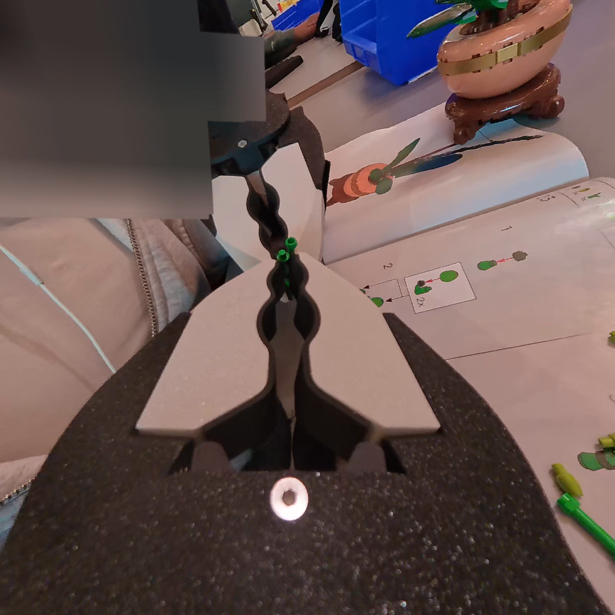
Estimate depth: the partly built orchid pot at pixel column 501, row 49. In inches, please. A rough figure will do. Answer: 8 in.
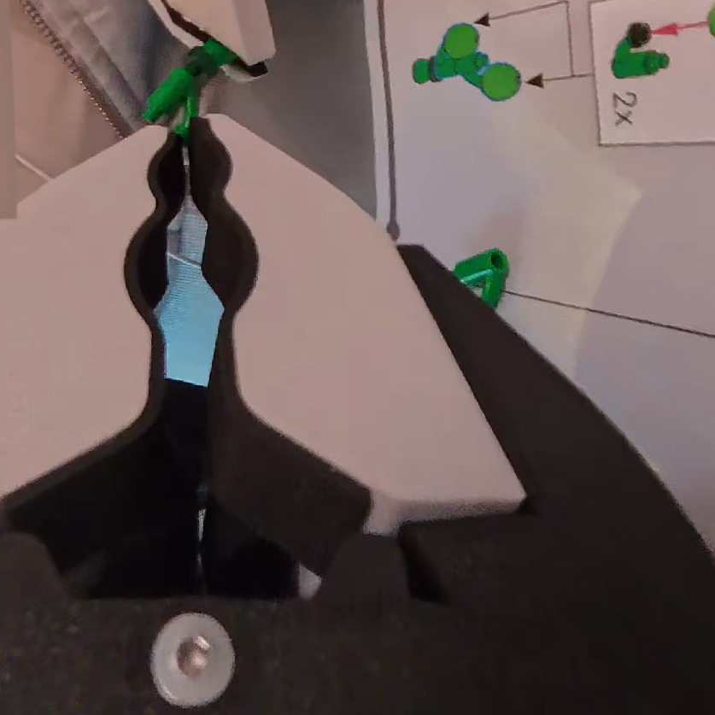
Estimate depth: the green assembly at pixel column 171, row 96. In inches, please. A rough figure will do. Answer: 5 in.
